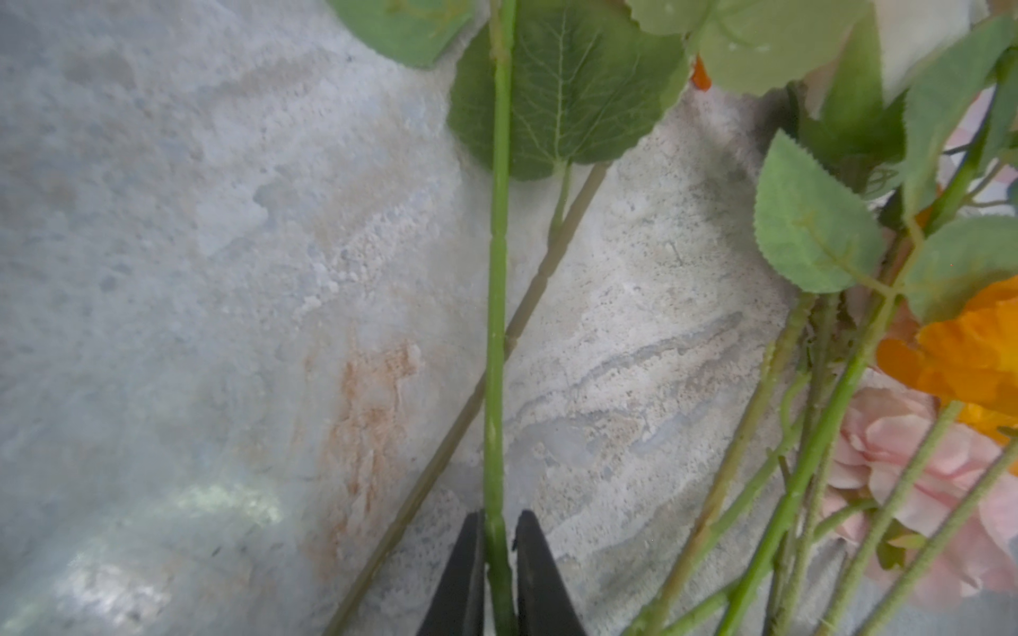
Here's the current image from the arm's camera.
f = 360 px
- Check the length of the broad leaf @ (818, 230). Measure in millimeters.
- 45 millimetres
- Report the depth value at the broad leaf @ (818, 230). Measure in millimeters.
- 120 millimetres
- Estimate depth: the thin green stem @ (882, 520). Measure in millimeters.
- 126 millimetres
